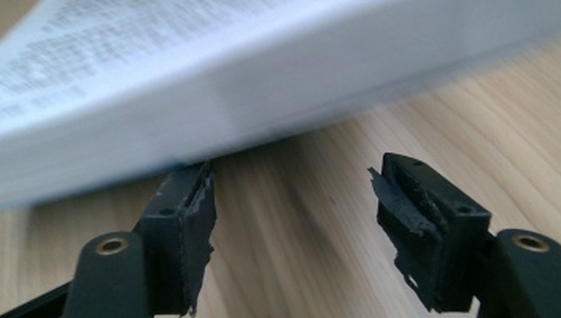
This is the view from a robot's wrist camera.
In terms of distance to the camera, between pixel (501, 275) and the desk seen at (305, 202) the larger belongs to the desk seen at (305, 202).
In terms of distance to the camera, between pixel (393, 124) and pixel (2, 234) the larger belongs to pixel (393, 124).
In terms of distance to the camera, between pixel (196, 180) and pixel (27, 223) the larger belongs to pixel (27, 223).
